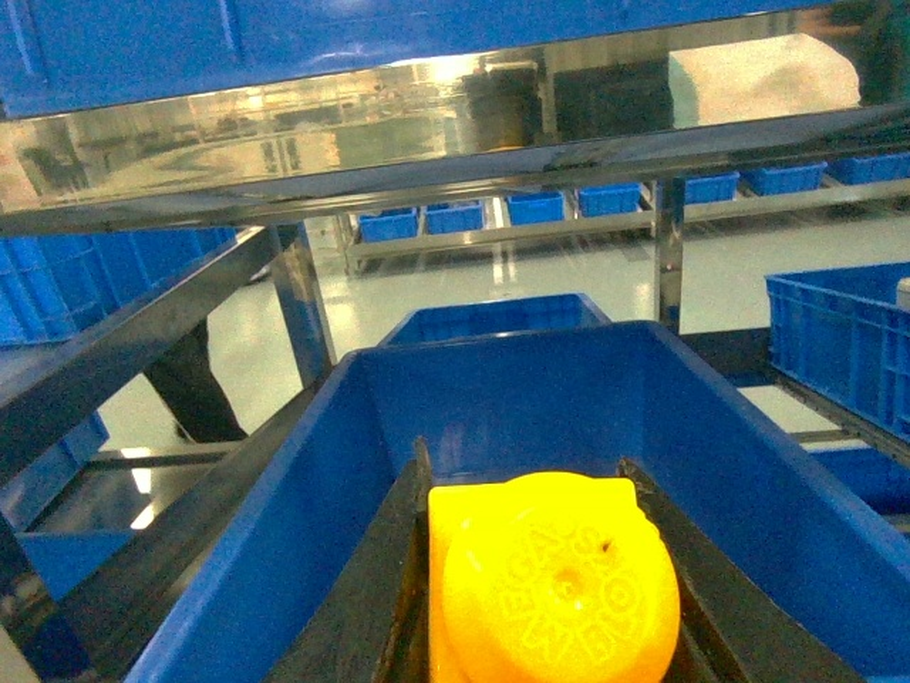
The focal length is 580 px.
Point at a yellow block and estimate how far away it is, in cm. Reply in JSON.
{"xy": [555, 584], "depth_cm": 6.5}
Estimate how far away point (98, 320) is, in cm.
64.9
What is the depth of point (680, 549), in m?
0.07
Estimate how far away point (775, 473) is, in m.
0.36
